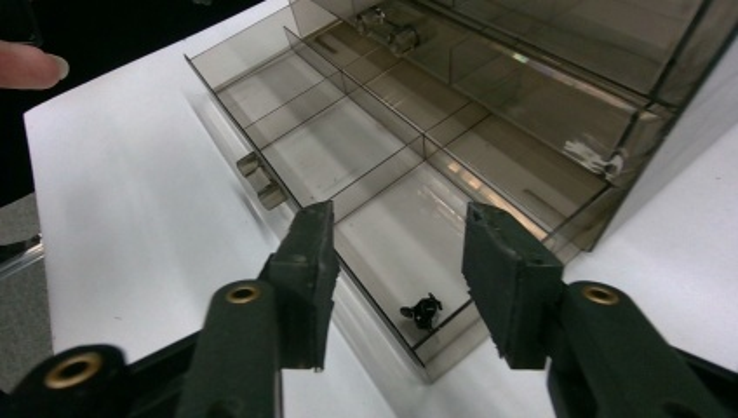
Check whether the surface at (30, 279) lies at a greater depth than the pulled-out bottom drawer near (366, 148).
Yes

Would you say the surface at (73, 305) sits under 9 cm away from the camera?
No

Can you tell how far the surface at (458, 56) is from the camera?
14.7 cm

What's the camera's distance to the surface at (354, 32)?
26.6 cm

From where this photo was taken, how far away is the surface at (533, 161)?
17.6 cm

